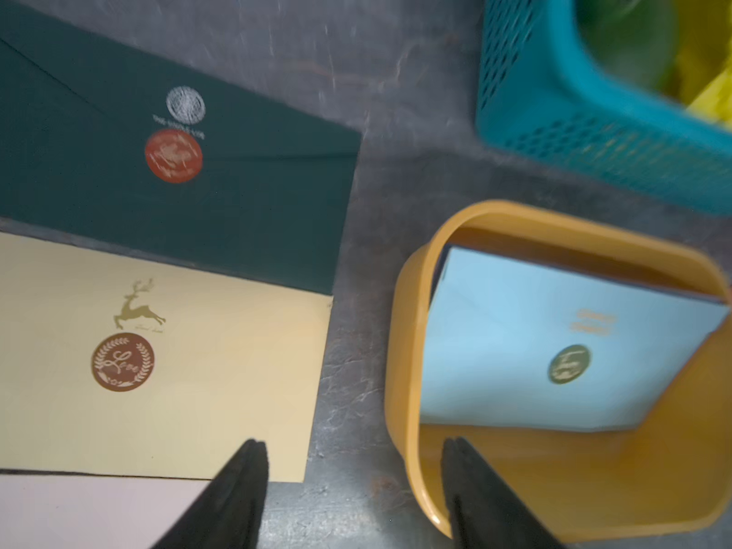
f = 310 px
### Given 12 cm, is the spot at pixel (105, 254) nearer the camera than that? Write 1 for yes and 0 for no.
0

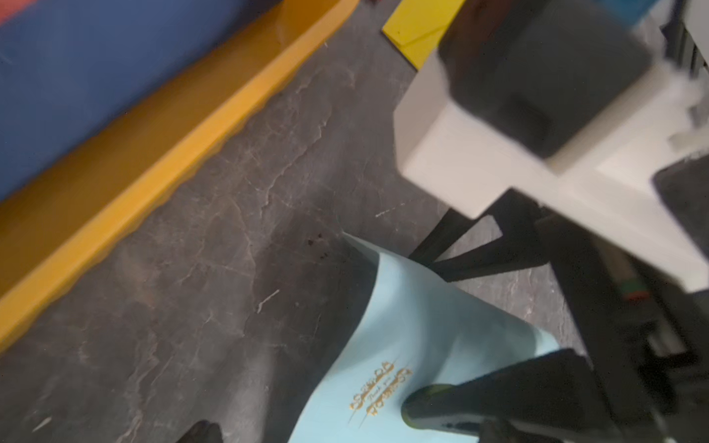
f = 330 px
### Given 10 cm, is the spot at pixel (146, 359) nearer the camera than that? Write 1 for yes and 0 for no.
0

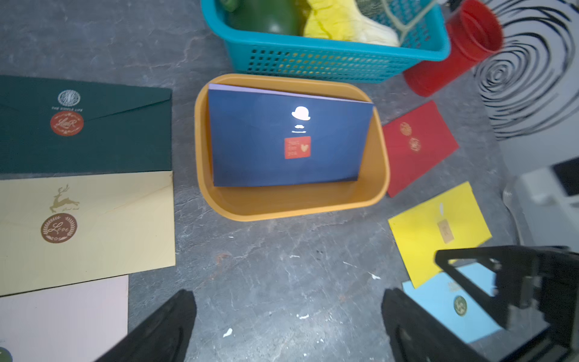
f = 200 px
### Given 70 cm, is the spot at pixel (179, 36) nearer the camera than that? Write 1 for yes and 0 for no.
1

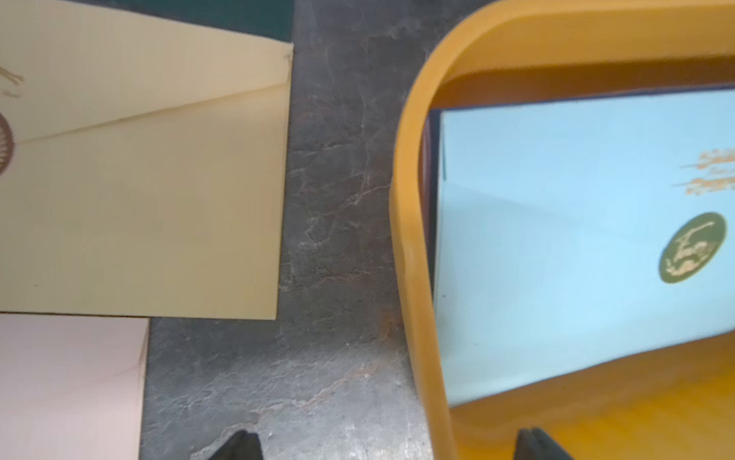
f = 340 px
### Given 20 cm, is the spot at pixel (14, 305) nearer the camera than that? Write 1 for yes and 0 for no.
1

